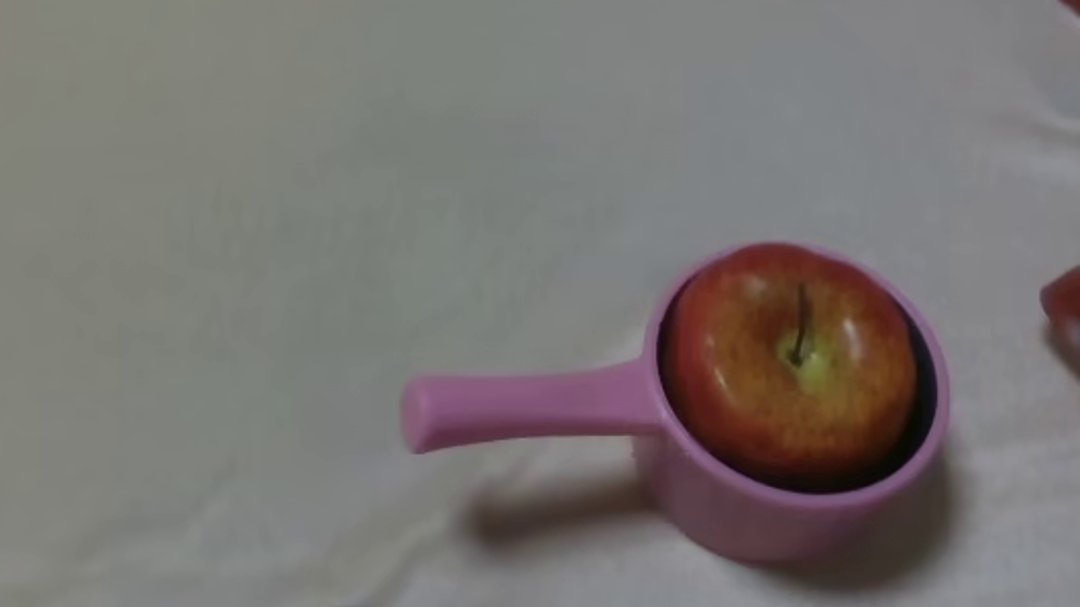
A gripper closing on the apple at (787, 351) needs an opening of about 7 cm.
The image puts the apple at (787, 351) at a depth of 35 cm.
